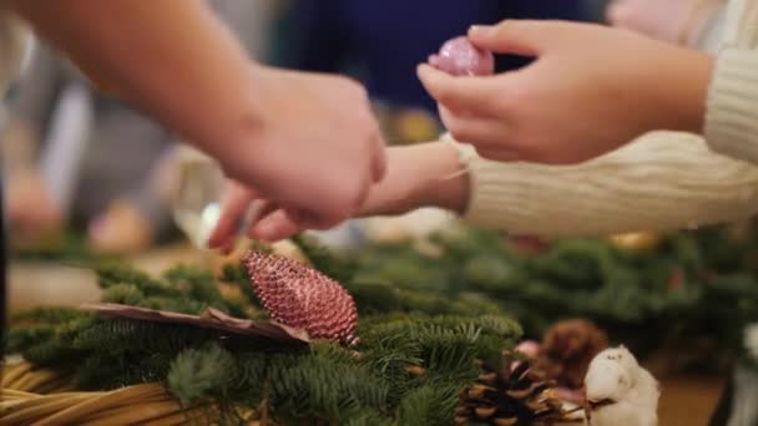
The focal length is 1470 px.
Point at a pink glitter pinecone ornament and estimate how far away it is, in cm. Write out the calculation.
Position in the image: (303, 298)
Endpoints: (244, 260), (354, 330)
Span in pixels = √((354 - 244)² + (330 - 260)²) = 130 px
Real span ≈ 7.9 cm
Distance = focal length · real span / span in pixels = 1470 · 7.9 / 130 = 89.3 cm
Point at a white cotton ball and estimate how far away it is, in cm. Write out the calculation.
Position in the image: (611, 375)
Endpoints: (589, 400), (630, 353)
Span in pixels = √((630 - 589)² + (400 - 353)²) = 62 px
Real span ≈ 3.8 cm
Distance = focal length · real span / span in pixels = 1470 · 3.8 / 62 = 90.1 cm
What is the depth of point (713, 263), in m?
1.33
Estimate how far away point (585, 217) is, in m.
1.08
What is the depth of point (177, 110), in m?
0.73
